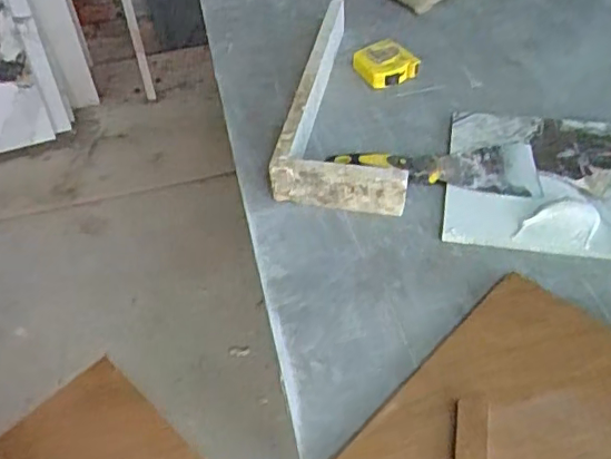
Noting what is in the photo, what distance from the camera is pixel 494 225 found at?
1.762ft

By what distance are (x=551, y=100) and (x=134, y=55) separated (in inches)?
58.11

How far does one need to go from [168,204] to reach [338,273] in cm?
122.3

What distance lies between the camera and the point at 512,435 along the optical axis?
418 mm

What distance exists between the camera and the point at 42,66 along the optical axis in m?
1.754

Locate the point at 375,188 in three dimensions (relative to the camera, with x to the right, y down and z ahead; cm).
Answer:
(6.0, -3.5, 54.6)

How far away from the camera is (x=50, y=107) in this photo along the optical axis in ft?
5.911

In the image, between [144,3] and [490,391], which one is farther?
[144,3]

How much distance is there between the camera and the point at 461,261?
0.528 m

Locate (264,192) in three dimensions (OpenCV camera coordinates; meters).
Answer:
(-0.038, -0.034, 0.586)

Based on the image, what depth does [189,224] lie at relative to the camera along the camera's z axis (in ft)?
5.385

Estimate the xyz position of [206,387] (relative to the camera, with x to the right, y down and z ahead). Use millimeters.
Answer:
(-215, 342, 1378)

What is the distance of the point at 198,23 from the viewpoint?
80.55 inches

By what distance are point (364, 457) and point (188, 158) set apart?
1.402m

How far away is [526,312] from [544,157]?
7.04 inches

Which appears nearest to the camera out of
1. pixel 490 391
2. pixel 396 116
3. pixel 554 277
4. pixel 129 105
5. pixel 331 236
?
pixel 490 391

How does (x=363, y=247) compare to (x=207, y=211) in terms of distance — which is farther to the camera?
(x=207, y=211)

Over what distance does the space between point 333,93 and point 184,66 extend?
1.344m

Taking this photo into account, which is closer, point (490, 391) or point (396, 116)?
point (490, 391)

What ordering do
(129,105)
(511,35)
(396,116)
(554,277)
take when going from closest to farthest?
(554,277), (396,116), (511,35), (129,105)

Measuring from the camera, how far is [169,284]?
1.557 meters

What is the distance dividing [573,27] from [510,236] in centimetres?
37.5

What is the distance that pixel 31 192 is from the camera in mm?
1714
